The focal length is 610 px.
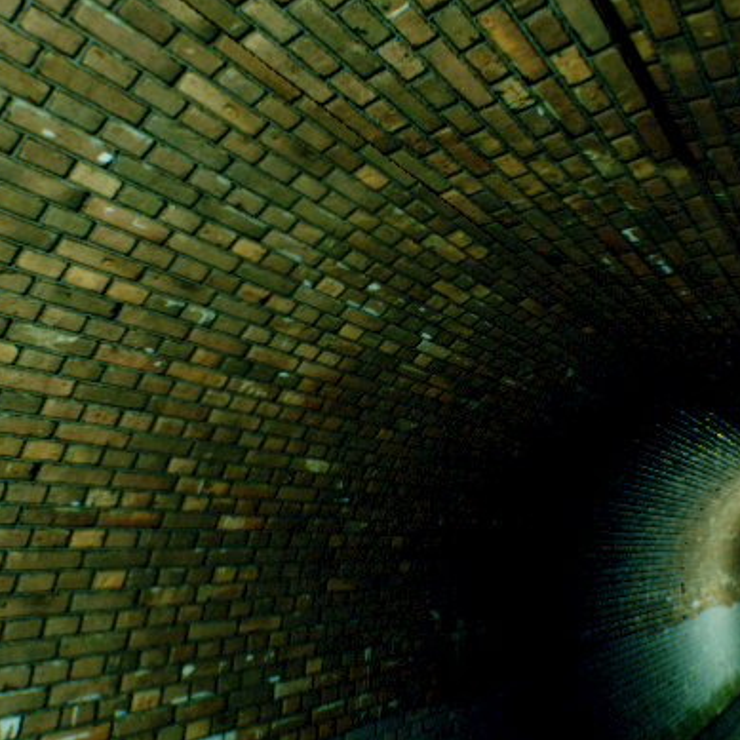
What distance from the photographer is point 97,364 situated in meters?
2.51

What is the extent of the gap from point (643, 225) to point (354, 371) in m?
1.64

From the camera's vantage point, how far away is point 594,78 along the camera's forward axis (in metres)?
1.70

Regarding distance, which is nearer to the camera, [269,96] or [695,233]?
[269,96]

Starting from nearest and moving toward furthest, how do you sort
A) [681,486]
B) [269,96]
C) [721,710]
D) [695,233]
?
[269,96]
[695,233]
[681,486]
[721,710]

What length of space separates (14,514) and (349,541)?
6.59 feet

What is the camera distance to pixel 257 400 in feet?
10.1

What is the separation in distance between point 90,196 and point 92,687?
2.15 meters

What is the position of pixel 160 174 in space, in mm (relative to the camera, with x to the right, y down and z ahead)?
(-702, -669, 2091)

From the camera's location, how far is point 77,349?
2430 millimetres

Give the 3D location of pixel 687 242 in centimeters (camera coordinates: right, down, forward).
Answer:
(143, -57, 261)

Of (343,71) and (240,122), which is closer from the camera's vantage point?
(343,71)

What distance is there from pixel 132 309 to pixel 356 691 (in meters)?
2.97

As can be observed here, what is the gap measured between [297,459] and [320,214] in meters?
1.54

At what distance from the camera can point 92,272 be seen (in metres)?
2.27

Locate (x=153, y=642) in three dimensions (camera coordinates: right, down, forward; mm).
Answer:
(-1030, 1300, 3065)

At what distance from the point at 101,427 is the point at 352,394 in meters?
1.31

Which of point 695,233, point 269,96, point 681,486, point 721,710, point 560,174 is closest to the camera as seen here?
point 269,96

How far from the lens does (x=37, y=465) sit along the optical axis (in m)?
2.55

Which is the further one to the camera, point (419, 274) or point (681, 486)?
point (681, 486)

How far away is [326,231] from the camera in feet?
8.32

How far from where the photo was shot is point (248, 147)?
82.4 inches

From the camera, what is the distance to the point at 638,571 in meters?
8.35
